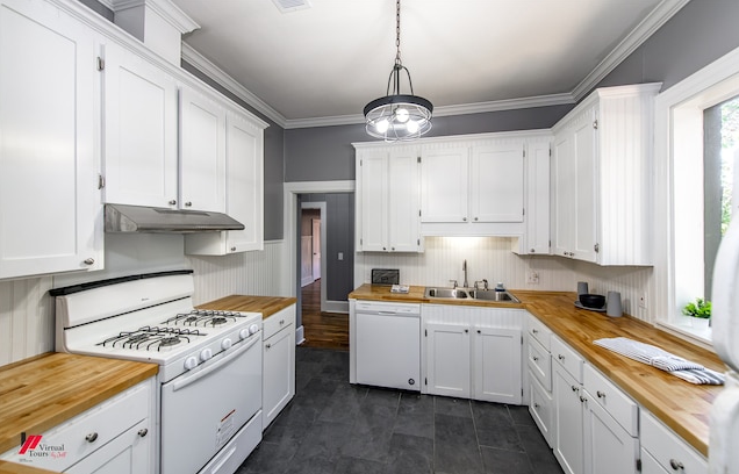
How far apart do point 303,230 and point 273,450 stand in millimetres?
6095

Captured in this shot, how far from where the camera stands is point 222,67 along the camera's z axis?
250cm

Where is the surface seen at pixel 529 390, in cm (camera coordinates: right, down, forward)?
(140, 135, 244)

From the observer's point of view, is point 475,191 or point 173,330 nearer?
point 173,330

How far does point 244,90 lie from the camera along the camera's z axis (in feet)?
9.30

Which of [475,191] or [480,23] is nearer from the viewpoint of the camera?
[480,23]

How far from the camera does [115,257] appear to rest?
1687 mm

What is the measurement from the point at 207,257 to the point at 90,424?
59.4 inches

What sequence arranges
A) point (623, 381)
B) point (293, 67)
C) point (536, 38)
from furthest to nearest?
point (293, 67)
point (536, 38)
point (623, 381)

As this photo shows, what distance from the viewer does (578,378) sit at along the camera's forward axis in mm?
1582

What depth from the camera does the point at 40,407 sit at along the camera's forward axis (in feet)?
3.21

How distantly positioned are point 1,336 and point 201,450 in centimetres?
106

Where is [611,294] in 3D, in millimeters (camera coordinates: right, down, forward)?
(1804, 426, 2064)

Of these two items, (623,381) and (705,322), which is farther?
(705,322)

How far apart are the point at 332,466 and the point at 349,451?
0.16 metres

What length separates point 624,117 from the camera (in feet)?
6.20

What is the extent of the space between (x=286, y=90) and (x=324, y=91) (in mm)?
391

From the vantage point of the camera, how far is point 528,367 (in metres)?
2.44

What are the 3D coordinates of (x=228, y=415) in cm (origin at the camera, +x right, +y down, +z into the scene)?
(-88, 111, 173)

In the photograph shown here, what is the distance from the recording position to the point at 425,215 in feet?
9.73

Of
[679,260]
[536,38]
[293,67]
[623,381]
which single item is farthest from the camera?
[293,67]

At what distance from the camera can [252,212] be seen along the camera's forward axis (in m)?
2.57

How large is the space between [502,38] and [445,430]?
3.05 m
